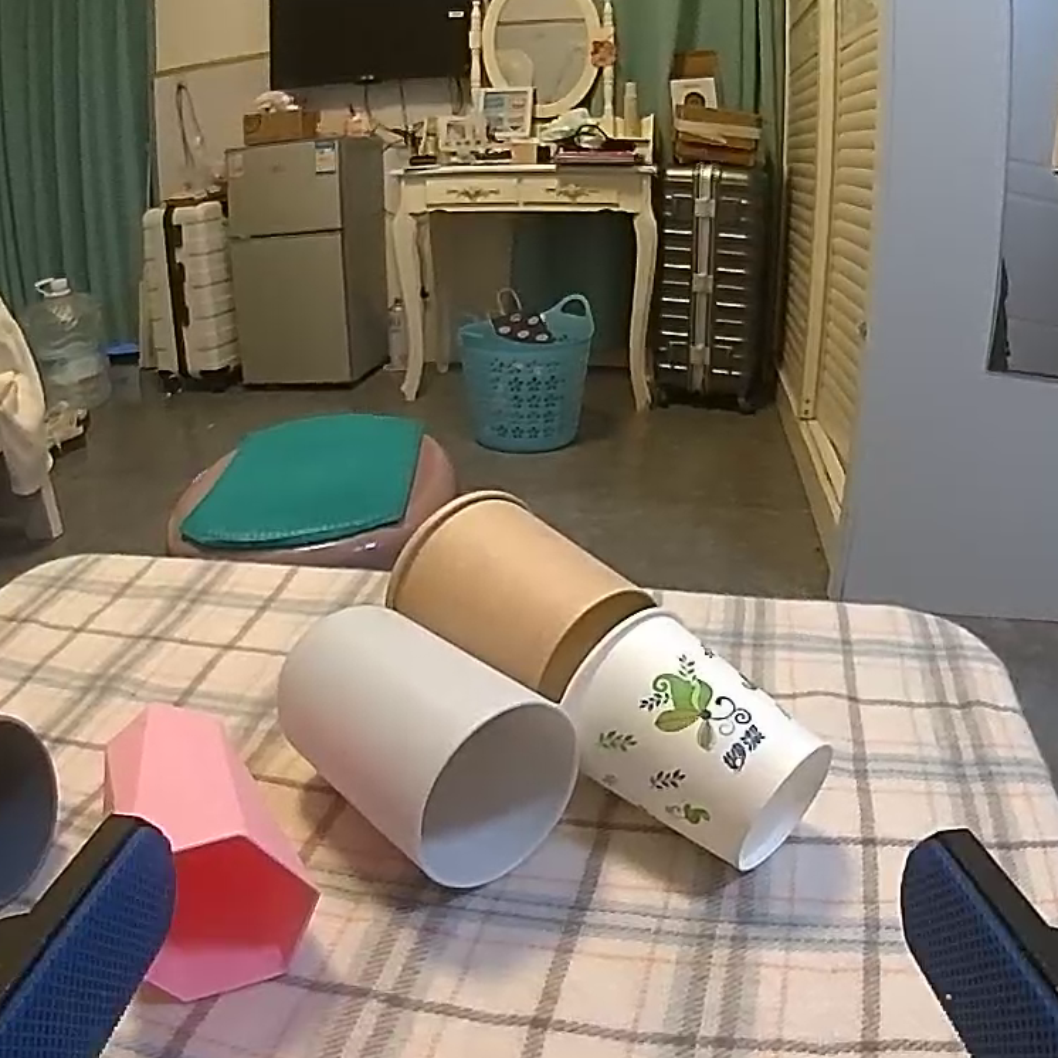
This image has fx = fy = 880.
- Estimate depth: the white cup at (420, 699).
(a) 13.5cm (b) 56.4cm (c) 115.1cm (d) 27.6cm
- d
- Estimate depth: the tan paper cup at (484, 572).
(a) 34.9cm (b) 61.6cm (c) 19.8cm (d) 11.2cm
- a
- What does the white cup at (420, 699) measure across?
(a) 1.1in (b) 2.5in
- b
